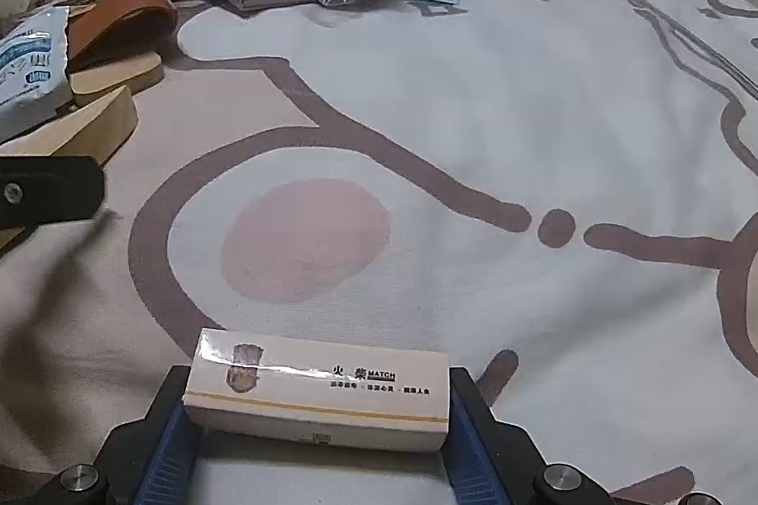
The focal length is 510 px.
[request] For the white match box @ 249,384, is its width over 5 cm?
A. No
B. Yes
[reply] A
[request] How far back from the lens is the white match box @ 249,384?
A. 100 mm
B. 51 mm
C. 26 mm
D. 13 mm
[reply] A
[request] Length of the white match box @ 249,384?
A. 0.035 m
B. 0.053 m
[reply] B
